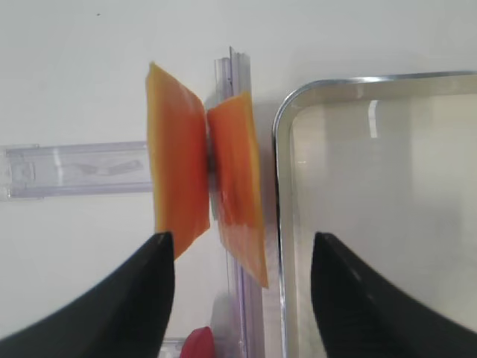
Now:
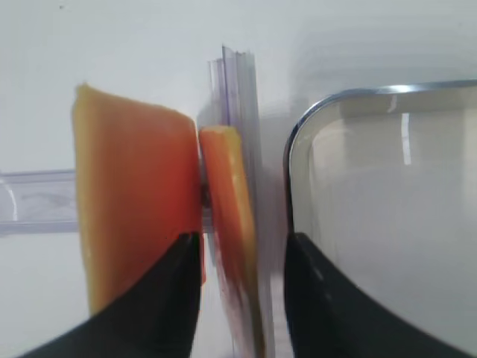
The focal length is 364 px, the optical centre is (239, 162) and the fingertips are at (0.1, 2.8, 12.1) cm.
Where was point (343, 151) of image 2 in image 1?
[318, 129]
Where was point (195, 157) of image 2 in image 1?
[204, 133]
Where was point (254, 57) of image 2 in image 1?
[249, 58]
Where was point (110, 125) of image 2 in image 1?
[166, 96]
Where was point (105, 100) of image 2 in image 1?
[164, 76]
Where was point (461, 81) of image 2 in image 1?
[416, 74]
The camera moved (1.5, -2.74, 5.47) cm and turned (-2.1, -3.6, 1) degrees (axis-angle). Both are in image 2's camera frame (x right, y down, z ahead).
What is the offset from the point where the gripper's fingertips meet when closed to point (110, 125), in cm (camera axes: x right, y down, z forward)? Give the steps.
In image 1: (166, 96)
Lens distortion: small
With the camera's turn undone = (166, 96) rotated by (2.1, 3.6, -1) degrees = (188, 84)
Shift in x = 188 - 110 = 78 px
Pixels from centre = 188 - 239 = -51 px
Depth = (focal length * move right - pixels from centre * move ahead) / shift = (364 * 1.5 - (-51) * 5.47) / 78 = (546 - (-278.97)) / 78 = 824.97 / 78 = 10.6 cm
Right of the camera = (x - centre x) * depth / focal length = (110 - 239) * 10.6 / 364 = -3.8 cm
Down from the camera = (y - centre y) * depth / focal length = (125 - 162) * 10.6 / 364 = -1.1 cm
Offset = (right, down, depth) - fingertips = (-3.8, -1.1, 10.6) - (0.1, 2.8, 12.1) = (-3.9, -3.9, -1.5) cm
Between the fingers? no
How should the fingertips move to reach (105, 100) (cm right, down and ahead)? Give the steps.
In image 1: (164, 76)
Lens distortion: small
With the camera's turn undone = (164, 76) rotated by (2.1, 3.6, -1) degrees = (185, 64)
Shift in x = 185 - 105 = 80 px
Pixels from centre = 185 - 239 = -54 px
Depth = (focal length * move right - pixels from centre * move ahead) / shift = (364 * 1.5 - (-54) * 5.47) / 80 = (546 - (-295.38)) / 80 = 841.38 / 80 = 10.5 cm
Right of the camera = (x - centre x) * depth / focal length = (105 - 239) * 10.5 / 364 = -3.9 cm
Down from the camera = (y - centre y) * depth / focal length = (100 - 162) * 10.5 / 364 = -1.8 cm
Offset = (right, down, depth) - fingertips = (-3.9, -1.8, 10.5) - (0.1, 2.8, 12.1) = (-4.0, -4.6, -1.6) cm
Between the fingers? no
